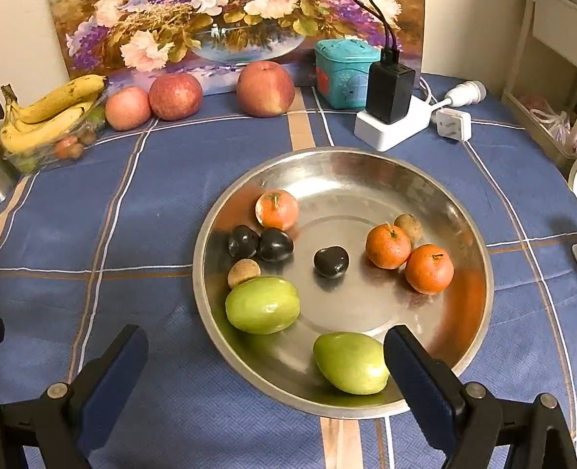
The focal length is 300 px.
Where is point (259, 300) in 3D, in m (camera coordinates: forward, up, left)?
(0.186, -0.042, 0.018)

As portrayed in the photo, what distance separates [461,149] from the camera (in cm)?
33.3

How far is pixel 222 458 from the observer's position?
0.495ft

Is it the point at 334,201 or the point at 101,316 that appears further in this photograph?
the point at 334,201

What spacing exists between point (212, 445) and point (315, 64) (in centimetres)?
47.5

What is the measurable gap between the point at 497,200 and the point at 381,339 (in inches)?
8.62

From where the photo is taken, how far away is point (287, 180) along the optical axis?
10.86 inches

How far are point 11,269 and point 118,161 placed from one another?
19.7cm

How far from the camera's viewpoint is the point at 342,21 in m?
0.352

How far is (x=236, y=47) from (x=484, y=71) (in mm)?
495

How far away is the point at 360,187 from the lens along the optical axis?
0.283 meters

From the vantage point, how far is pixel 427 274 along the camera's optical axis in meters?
0.202

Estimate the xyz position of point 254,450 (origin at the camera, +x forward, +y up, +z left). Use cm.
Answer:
(15.5, -13.9, 1.9)

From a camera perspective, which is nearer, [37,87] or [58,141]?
[58,141]

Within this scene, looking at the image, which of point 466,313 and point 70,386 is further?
point 466,313

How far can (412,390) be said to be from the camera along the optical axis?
82 mm

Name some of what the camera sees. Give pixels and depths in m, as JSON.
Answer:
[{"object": "green fruit", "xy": [351, 363], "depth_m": 0.160}, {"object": "metal plate", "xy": [432, 186], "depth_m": 0.250}]

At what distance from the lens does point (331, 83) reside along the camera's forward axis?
353mm
